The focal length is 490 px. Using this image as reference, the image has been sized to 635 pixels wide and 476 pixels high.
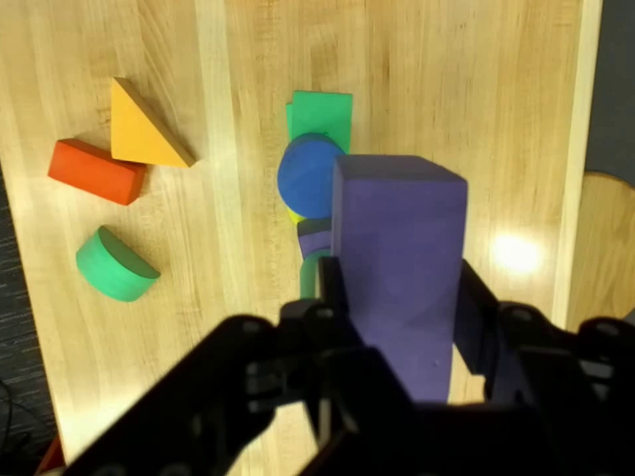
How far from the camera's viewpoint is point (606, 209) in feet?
2.875

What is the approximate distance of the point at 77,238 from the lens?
0.504 m

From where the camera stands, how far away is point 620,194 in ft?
2.857

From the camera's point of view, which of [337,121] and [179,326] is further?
[179,326]

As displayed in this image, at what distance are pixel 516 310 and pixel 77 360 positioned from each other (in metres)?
0.535

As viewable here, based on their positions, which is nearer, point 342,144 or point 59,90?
point 342,144

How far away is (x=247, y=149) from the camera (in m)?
0.493

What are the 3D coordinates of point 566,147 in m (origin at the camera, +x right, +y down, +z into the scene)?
(0.267, -0.098, 0.526)

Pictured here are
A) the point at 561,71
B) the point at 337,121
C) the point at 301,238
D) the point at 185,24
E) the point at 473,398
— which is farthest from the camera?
the point at 473,398

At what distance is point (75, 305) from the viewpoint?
0.524m

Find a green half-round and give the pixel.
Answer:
(113, 268)

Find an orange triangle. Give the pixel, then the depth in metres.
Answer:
[143, 132], 0.445 metres

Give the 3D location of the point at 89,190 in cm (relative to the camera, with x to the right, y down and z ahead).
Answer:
(-21.4, -4.4, 45.2)

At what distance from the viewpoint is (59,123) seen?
0.473m

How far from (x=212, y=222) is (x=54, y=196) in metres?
0.161

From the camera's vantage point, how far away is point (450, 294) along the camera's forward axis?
0.513 feet

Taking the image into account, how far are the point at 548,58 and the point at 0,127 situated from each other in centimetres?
55.3

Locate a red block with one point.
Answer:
[95, 172]

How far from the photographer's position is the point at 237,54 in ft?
1.536

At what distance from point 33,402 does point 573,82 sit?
1587mm

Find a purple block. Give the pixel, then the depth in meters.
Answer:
(397, 231), 0.152 meters
